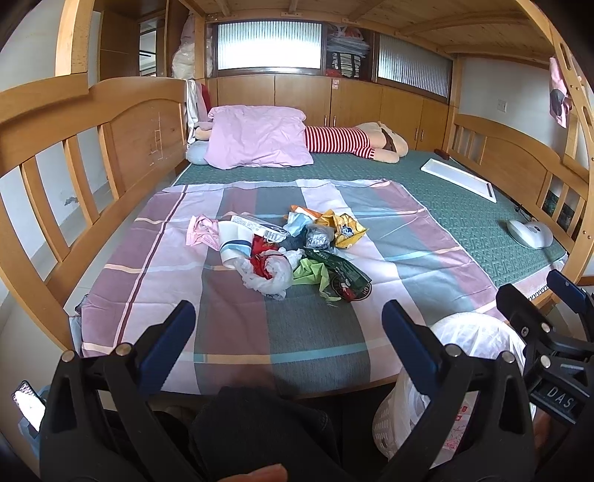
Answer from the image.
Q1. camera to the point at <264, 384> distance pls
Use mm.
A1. Approx. 285 millimetres.

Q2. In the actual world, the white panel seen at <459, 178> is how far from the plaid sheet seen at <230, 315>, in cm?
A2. Approx. 138.3 centimetres.

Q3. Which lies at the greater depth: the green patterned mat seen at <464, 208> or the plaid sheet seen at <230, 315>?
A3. The green patterned mat.

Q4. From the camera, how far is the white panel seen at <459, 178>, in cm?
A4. Approx. 103.4 centimetres.

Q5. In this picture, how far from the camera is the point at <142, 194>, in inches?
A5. Approx. 25.4 inches.

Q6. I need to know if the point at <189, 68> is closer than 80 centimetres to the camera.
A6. Nope.

